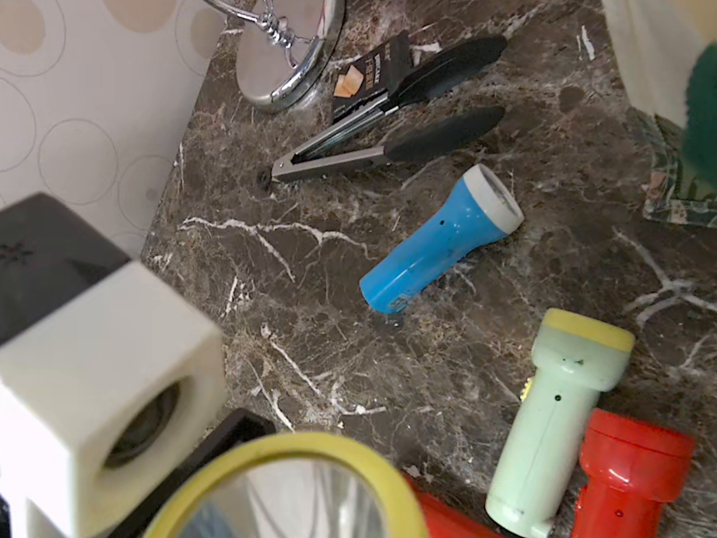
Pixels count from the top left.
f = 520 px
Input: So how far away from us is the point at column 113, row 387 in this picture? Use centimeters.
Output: 6.8
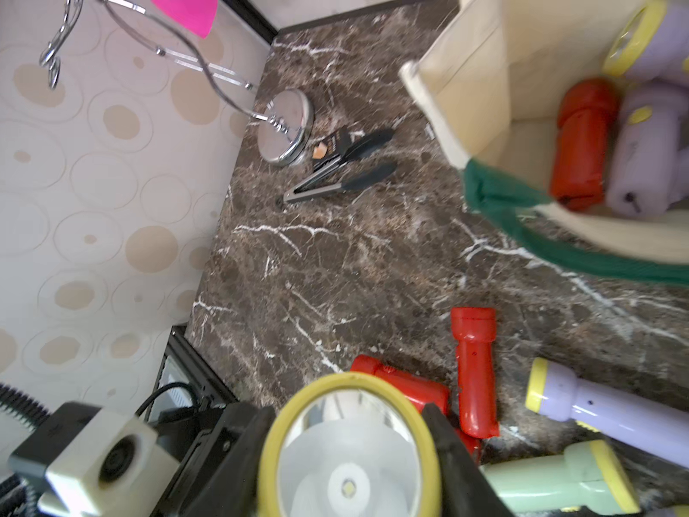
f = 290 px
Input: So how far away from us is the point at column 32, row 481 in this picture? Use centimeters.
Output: 13.2
